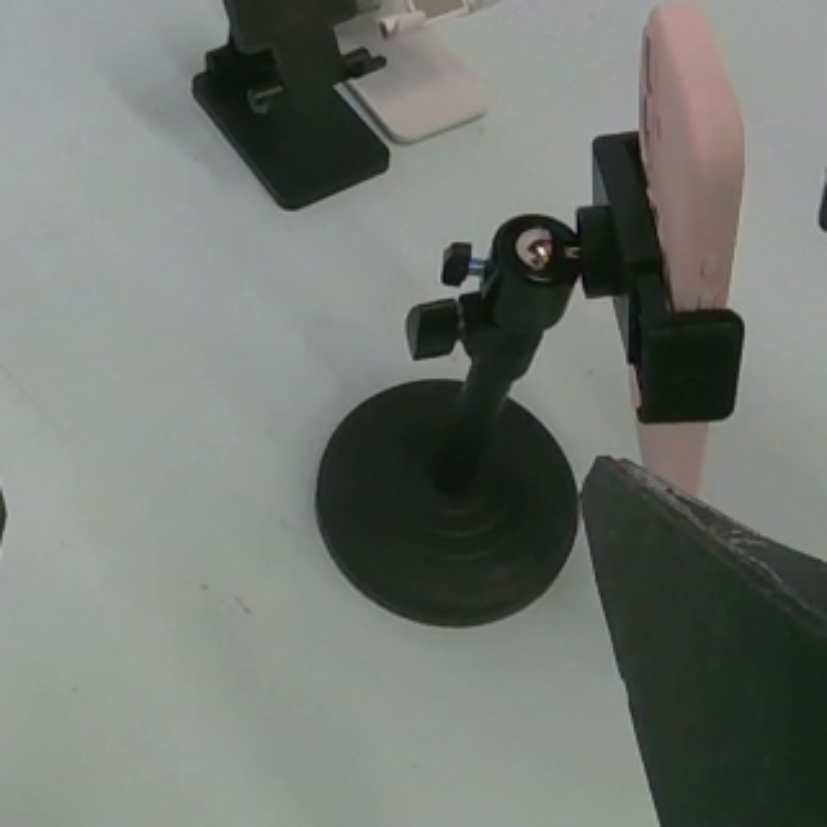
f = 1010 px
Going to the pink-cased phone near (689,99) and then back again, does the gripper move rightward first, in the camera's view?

yes

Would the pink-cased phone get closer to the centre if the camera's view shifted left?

no

